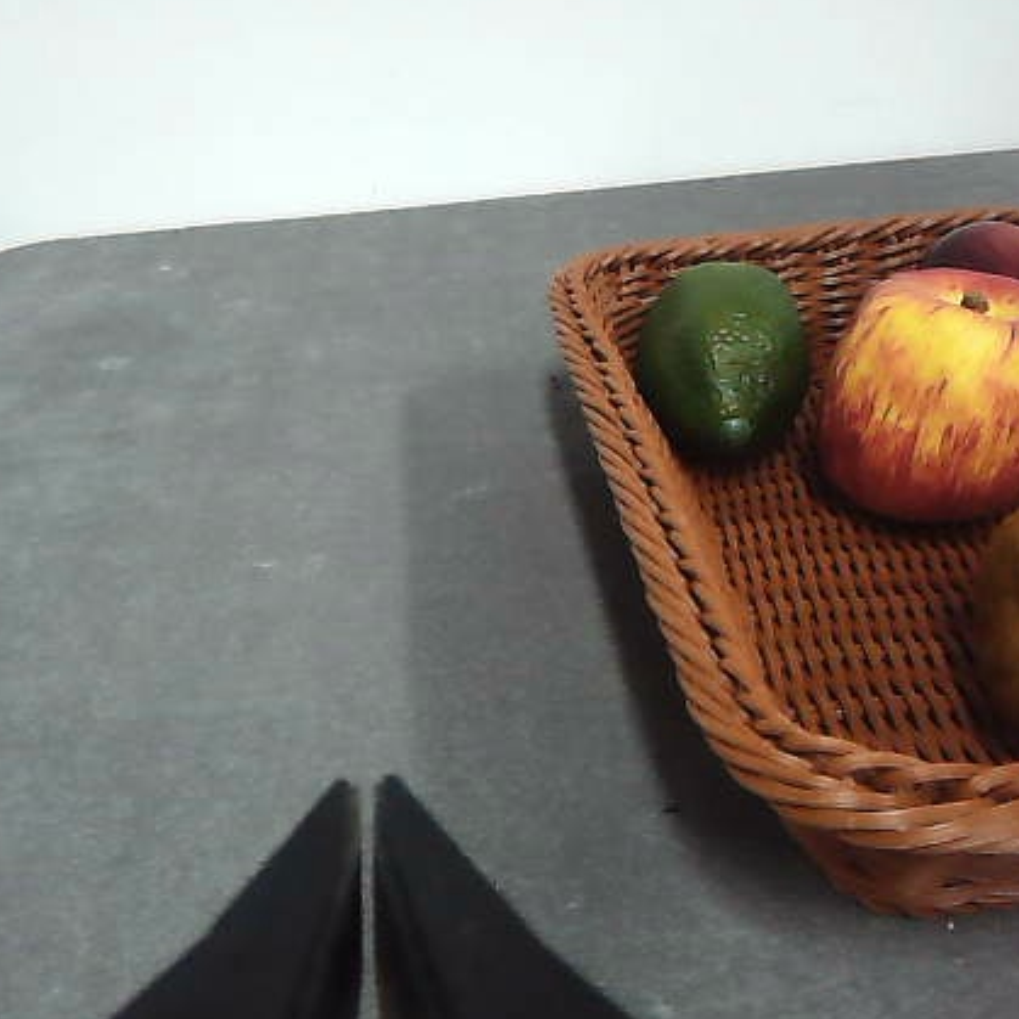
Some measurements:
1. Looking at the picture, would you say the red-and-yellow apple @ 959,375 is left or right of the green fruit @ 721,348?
right
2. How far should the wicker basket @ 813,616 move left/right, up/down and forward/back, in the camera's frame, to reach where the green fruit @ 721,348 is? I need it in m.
left by 0.012 metres / up by 0.082 metres / forward by 0.043 metres
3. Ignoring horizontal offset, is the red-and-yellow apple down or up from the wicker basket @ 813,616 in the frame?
up
